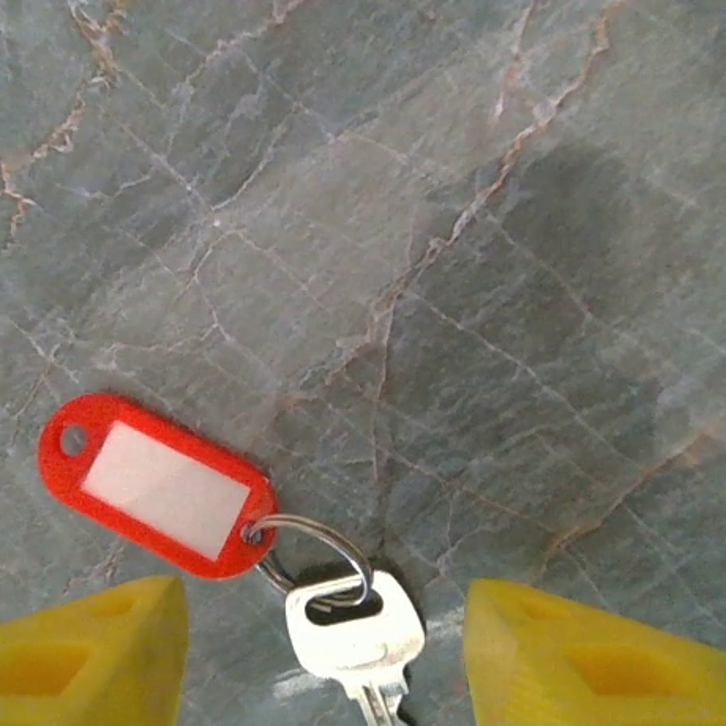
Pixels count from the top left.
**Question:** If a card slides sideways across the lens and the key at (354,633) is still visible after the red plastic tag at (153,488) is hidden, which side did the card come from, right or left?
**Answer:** left

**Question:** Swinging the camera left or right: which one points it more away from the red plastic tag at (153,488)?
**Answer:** right

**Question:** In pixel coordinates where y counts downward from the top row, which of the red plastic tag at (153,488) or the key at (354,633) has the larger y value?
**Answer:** the key

